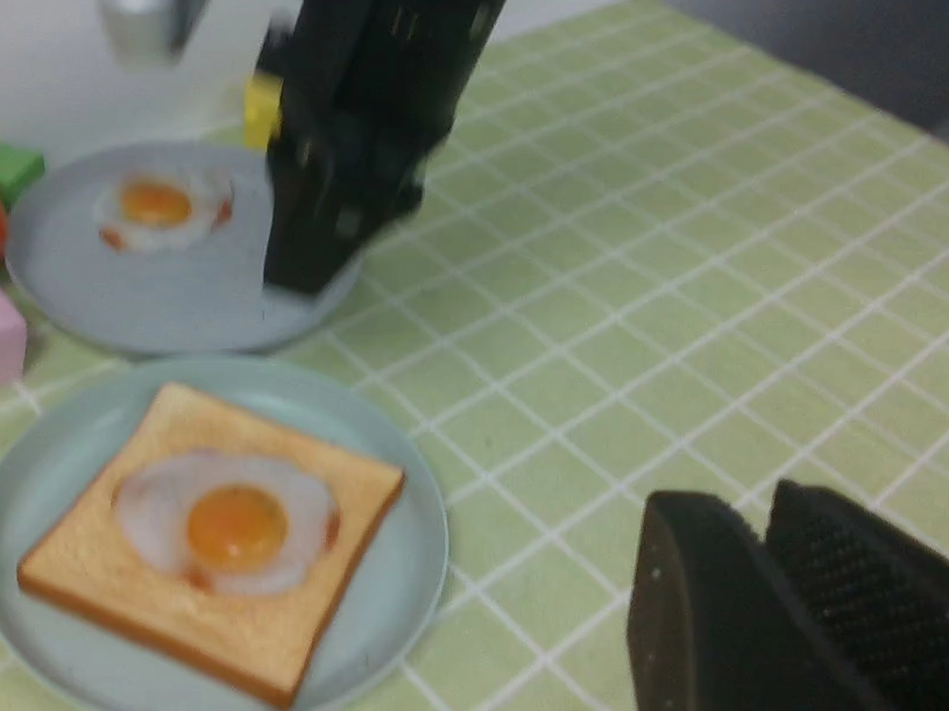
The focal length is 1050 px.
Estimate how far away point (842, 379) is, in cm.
62.0
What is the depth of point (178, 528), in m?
0.423
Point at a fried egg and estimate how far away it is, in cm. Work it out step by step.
Location: (225, 517)
Endpoints: (114, 510), (337, 535)
Size in pixels = √((337 - 114)² + (535 - 510)²) = 224 px
True size ≈ 9.3 cm
Distance = focal length · true size / size in pixels = 1050 · 9.3 / 224 = 43.6 cm
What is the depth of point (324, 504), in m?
0.434
